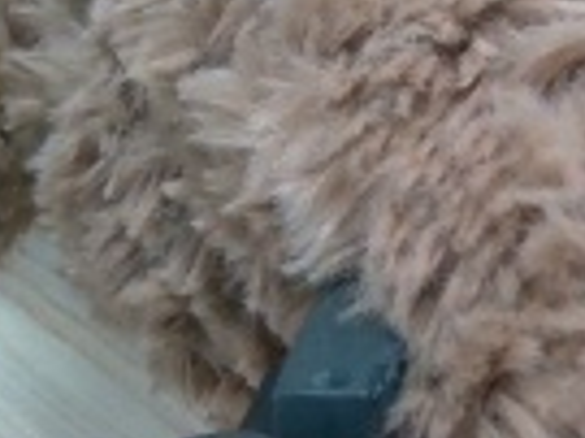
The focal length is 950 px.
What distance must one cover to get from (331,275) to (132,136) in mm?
33

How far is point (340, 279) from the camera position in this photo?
0.280 feet

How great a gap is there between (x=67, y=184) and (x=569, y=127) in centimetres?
6.1

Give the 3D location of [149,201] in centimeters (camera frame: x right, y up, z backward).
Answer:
(-1.4, 0.2, -10.7)

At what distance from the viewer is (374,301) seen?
0.264 feet

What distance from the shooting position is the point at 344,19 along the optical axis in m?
0.090

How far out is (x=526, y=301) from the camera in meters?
0.071

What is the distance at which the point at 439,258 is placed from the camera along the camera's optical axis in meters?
0.076

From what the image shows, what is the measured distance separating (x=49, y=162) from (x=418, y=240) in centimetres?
5.4

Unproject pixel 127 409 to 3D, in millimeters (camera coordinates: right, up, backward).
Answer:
(-34, -41, -212)

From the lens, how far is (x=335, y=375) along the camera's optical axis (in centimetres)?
7.7

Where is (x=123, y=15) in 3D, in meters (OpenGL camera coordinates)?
(-0.017, 0.022, -0.107)

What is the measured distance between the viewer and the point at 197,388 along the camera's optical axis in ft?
0.361

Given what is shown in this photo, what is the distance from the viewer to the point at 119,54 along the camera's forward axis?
0.353ft

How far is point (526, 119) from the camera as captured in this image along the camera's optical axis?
7.8 cm

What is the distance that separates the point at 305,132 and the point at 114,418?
13.8cm
